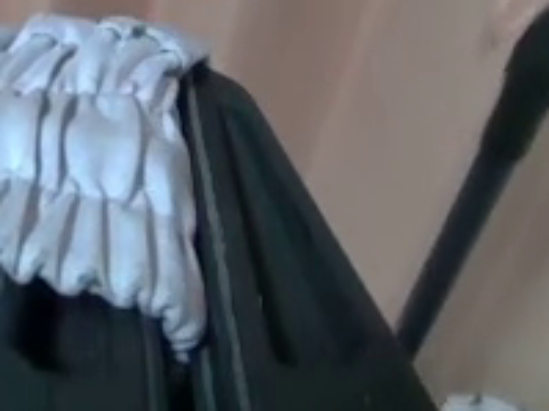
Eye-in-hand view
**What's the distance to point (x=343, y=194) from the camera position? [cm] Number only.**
91.8

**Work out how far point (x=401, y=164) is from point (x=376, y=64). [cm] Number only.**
10.5

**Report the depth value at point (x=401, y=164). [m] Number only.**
0.876

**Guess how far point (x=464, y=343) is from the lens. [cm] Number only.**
99.8

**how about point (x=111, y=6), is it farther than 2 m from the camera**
no

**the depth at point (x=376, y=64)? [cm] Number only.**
82.2

